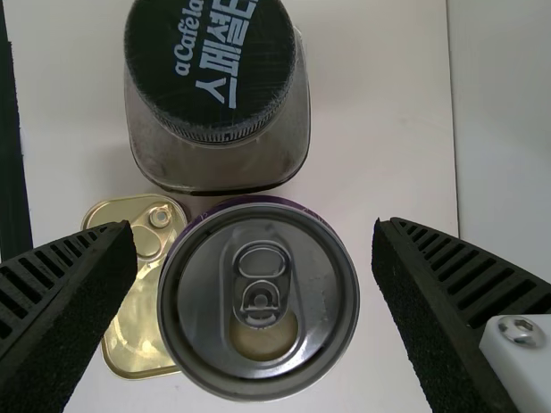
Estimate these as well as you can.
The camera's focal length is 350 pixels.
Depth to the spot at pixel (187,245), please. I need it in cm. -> 9.3
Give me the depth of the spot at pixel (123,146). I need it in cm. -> 23.3
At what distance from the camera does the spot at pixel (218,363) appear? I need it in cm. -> 9.6
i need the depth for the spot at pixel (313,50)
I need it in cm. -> 24.5
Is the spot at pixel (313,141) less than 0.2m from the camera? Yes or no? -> no
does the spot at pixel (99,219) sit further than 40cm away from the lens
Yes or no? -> no
